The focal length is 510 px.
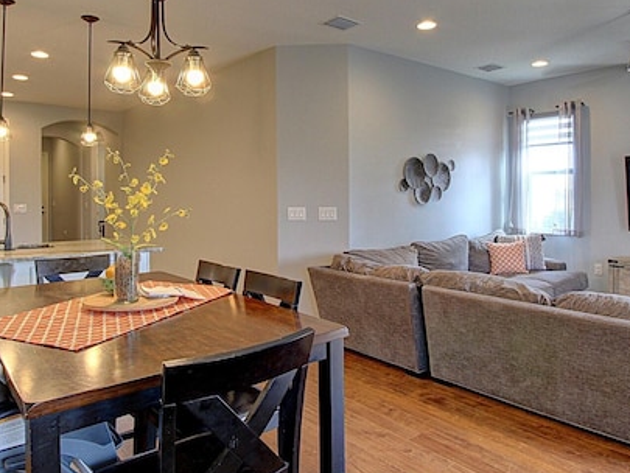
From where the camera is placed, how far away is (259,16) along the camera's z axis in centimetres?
379

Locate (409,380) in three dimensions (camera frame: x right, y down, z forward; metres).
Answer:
(0.68, 1.02, 3.74)

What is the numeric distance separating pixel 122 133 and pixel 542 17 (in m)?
6.20

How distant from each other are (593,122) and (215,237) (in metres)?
4.47

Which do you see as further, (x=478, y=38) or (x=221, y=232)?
(x=221, y=232)

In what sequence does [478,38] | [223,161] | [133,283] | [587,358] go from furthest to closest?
[223,161]
[478,38]
[587,358]
[133,283]

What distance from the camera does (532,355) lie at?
3025mm

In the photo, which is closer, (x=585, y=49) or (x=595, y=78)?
(x=585, y=49)

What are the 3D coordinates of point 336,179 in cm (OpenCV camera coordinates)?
(20, -54, 474)

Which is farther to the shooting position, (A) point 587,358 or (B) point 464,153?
(B) point 464,153

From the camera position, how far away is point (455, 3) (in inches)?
143

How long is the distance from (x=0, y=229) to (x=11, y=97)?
1819 millimetres

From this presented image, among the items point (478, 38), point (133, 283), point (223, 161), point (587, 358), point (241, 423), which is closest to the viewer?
point (241, 423)

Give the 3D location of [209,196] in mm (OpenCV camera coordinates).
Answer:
(-1192, -457, 5657)

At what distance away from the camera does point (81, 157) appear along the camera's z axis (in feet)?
30.9

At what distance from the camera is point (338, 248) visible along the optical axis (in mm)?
4803

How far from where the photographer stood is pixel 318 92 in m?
4.66

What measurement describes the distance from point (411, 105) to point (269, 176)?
69.4 inches

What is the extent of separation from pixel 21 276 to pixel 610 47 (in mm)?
5537

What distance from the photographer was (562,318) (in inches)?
112

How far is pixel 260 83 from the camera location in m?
4.85

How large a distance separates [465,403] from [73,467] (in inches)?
97.3

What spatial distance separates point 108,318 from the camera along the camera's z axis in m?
2.08
